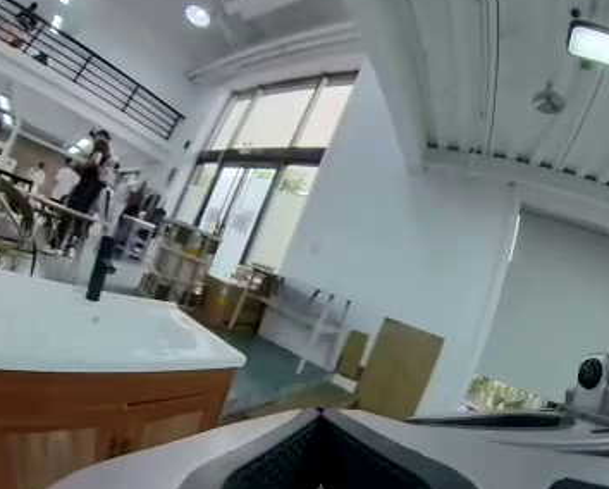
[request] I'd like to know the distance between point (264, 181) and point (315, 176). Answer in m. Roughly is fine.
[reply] 1.13 m
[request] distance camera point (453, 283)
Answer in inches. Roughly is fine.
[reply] 87 in
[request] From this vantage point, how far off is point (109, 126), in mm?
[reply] 4467 mm
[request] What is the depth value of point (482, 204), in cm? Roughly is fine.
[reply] 229 cm
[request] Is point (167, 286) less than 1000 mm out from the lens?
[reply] no
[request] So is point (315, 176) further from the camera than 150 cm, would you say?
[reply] yes
